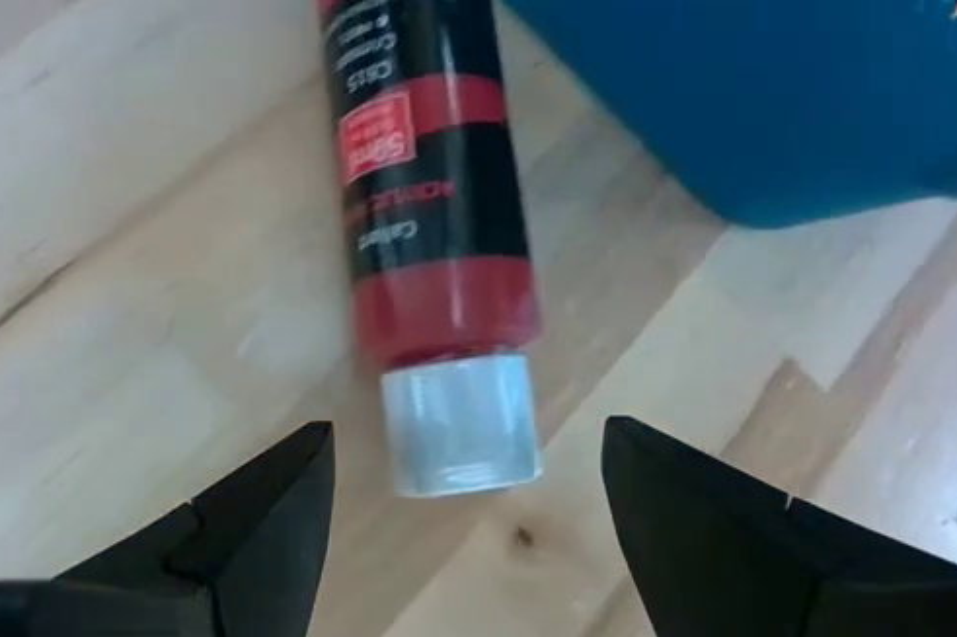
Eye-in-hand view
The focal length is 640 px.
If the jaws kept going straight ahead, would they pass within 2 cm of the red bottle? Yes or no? no
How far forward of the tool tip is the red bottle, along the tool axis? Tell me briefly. The red bottle: 0.7 cm.
